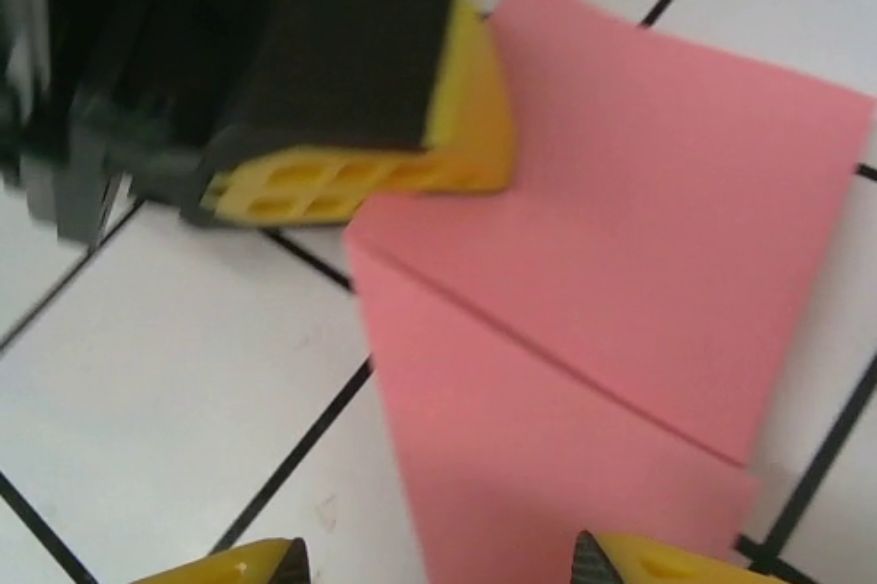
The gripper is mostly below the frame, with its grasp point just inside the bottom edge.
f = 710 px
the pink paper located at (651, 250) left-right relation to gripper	Right
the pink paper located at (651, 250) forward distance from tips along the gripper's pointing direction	95 millimeters
